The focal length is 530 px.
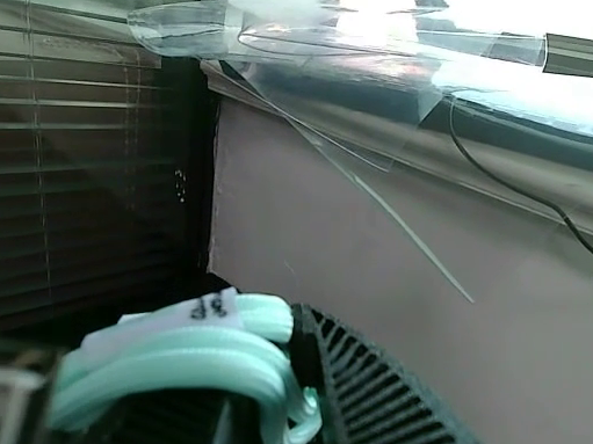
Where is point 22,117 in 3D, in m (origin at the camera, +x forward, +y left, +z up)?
(0.494, 0.252, 0.096)

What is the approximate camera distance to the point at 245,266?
651 millimetres

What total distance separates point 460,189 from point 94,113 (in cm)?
36.7

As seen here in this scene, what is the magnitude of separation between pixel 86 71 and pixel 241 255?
267 millimetres

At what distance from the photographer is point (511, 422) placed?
1.431 feet

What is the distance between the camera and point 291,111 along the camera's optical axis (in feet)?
1.501

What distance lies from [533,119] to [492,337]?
7.05 inches

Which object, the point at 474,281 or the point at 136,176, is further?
the point at 136,176

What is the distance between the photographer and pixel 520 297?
396 millimetres

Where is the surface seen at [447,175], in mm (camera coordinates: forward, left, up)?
(392, -113, 35)

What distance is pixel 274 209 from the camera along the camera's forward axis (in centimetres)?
58.5

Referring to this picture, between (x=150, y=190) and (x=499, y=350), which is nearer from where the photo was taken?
(x=499, y=350)

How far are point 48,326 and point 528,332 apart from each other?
1.608 ft

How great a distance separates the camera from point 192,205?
65.5cm

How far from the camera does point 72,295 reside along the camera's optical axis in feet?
1.961

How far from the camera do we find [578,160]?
33.2 centimetres

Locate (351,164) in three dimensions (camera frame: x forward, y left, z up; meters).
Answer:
(0.465, -0.048, 0.051)

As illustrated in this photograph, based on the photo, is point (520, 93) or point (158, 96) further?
point (158, 96)

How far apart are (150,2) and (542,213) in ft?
1.356

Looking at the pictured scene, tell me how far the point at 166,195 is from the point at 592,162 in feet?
1.505

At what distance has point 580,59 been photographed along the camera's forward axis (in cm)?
61.5
